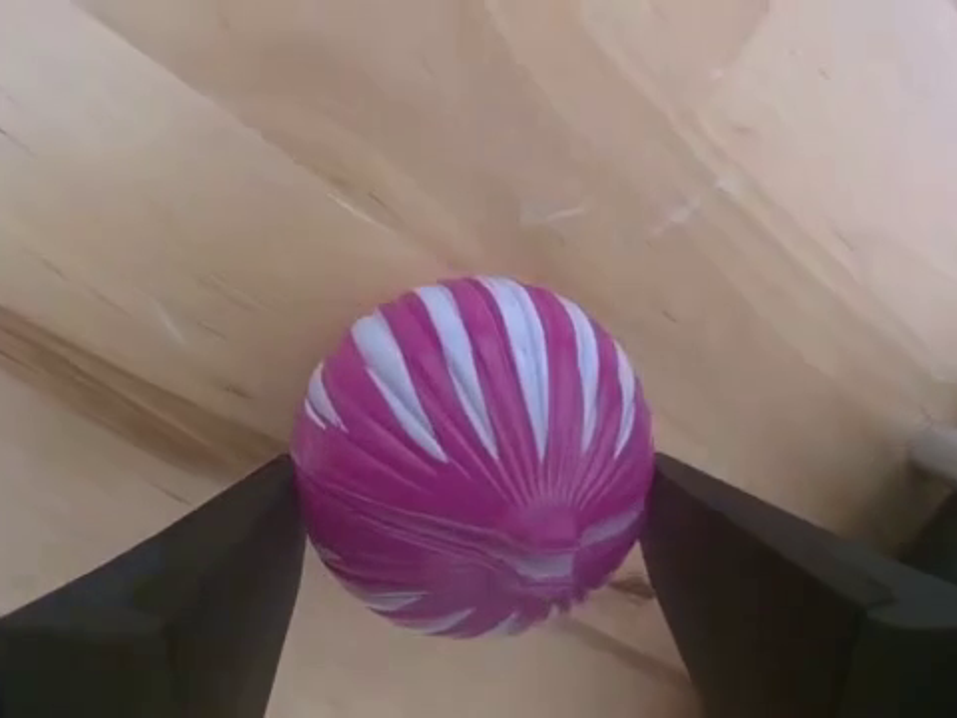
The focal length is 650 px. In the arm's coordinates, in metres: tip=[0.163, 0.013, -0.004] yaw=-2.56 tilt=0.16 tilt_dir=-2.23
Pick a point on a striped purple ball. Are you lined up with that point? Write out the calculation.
Striped purple ball: pixel (471, 439)
Spot straight below the gripper: (476, 473)
Error right in the picture ≈ -0.006 m
Error up in the picture ≈ 0.016 m
Picture right, in the arm's axes = (cos(yaw), sin(yaw)) = (cos(-2.56), sin(-2.56)) = (-0.836, -0.549)
Picture up, in the arm's axes = (-sin(yaw), cos(yaw)) = (0.549, -0.836)
Move = error right × picture right + error up × picture up = -0.006 × (-0.836, -0.549) + 0.016 × (0.549, -0.836) = (0.014, -0.010) m
Goal = tip + move = (0.163, 0.013) + (0.014, -0.010) = (0.177, 0.003) m
Length of the move = √(0.014² + (-0.010)²) = 0.017 m
Lined up (within 0.02 m)? 0.017 < 0.02, so yes
